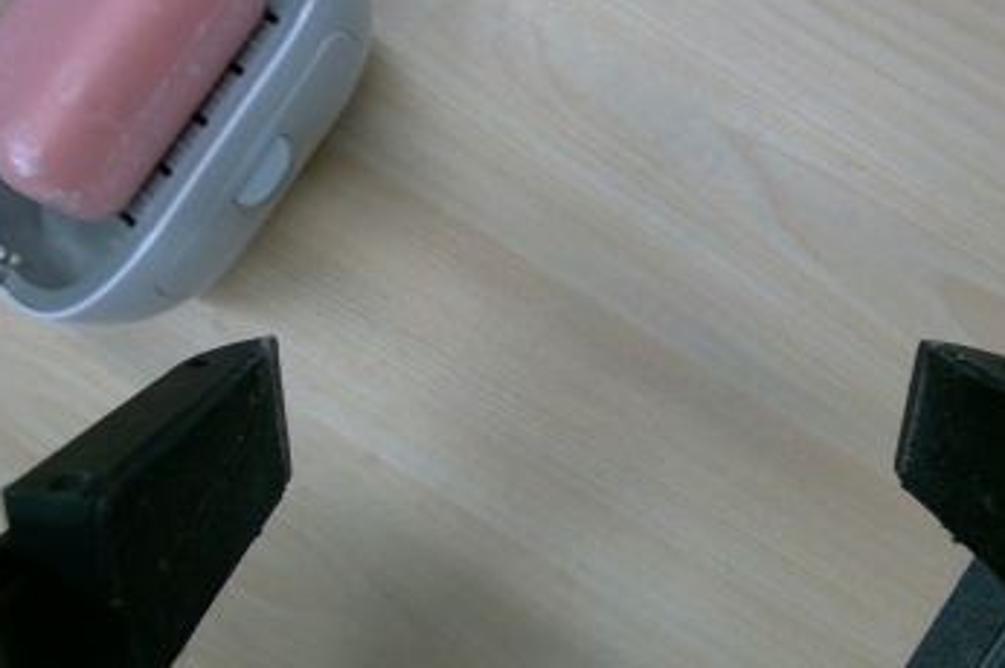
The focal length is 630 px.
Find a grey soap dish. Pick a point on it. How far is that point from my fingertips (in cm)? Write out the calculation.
Where the fingertips would meet: at (586, 355), depth: about 11.2 cm
Grey soap dish: at (271, 132), depth: about 16.5 cm
Ahead = object depth - fingertip depth = 16.5 - 11.2 = 5.3 cm
Right of the fingertips: about -7.8 cm
Down from the fingertips: about -5.6 cm
Total distance = sqrt(ahead^2 + right^2 + down^2) = sqrt(5.3^2 + (-7.8)^2 + (-5.6)^2) = 11.0 cm
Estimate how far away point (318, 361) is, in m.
0.207
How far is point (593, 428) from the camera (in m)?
0.207
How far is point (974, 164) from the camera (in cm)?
20.5
